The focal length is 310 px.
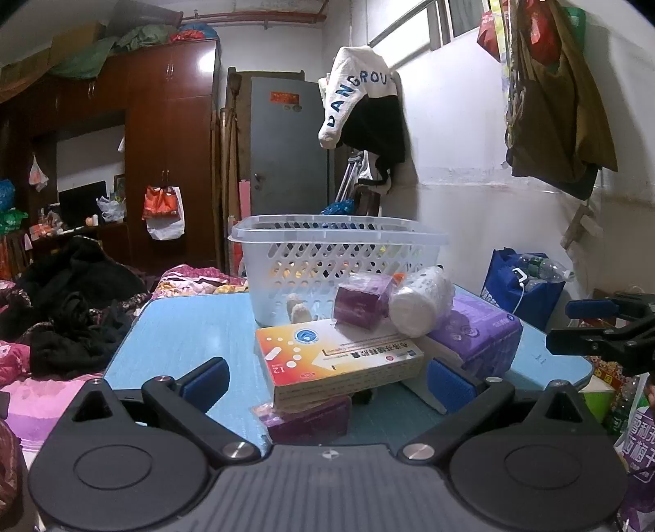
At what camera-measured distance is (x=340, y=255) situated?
367 millimetres

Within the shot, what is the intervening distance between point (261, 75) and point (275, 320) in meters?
3.083

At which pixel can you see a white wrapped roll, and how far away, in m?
(422,303), 0.228 m

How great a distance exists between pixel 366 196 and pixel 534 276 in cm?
135.0

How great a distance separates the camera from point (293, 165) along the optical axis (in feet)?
8.902

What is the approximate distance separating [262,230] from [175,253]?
237.8cm

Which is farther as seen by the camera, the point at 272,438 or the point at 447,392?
the point at 272,438

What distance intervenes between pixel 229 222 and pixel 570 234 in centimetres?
254.0

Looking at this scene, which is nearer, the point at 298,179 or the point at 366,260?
the point at 366,260

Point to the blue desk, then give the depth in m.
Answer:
(184, 327), 0.382 m

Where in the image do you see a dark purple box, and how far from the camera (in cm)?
(311, 420), 20.1 cm

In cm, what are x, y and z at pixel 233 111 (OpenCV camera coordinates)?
(-92.3, -174.4, 250.8)

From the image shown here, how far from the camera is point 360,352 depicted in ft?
0.746

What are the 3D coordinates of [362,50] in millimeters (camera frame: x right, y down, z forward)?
(182, -1268, 1232)

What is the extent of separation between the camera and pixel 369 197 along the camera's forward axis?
6.046 ft

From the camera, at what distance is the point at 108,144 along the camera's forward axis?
220.6cm

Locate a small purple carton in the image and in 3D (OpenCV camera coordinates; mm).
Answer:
(362, 301), at (28, 8, 246)

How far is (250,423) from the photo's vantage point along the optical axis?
0.231 meters

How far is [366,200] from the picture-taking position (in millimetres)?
1895

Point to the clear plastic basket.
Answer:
[340, 237]

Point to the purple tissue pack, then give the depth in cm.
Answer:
[479,332], 24.1 cm

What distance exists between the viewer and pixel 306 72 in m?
2.604

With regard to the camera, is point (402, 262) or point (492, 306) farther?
point (402, 262)
